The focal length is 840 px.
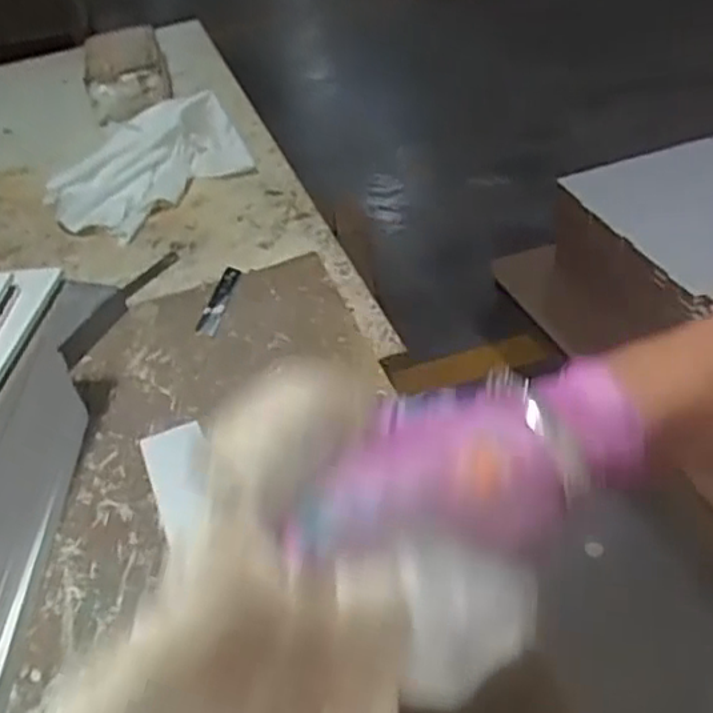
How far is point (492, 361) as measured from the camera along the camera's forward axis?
211.3cm

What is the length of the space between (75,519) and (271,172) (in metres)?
0.55

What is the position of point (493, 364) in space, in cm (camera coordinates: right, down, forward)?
(34.9, 2.0, 211.8)

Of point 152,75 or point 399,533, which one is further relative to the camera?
point 152,75

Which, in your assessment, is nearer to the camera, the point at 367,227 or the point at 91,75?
the point at 91,75

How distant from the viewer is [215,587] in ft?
0.85

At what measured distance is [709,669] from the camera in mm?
1282

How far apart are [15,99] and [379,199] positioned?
1793mm

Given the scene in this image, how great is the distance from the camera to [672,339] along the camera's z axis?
335 millimetres

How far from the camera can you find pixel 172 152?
3.267ft

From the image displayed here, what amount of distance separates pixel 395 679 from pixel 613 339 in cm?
190.2

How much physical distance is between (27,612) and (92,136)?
0.83 m

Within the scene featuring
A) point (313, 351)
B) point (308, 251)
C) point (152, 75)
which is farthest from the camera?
point (152, 75)

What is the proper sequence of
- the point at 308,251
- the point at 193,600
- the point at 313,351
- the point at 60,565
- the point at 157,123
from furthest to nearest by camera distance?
1. the point at 157,123
2. the point at 308,251
3. the point at 313,351
4. the point at 60,565
5. the point at 193,600

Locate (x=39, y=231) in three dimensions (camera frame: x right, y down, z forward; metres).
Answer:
(-0.355, -0.140, 0.945)

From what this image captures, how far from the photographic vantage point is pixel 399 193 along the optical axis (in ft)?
9.29

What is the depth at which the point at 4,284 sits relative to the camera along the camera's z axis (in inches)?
21.38

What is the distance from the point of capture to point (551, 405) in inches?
12.37

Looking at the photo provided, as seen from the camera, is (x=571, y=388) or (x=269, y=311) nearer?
(x=571, y=388)

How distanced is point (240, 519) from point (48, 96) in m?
1.15

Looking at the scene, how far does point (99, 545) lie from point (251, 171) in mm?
581

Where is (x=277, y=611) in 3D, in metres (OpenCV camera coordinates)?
(-0.025, 0.083, 0.273)

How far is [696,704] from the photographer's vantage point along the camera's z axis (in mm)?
1266
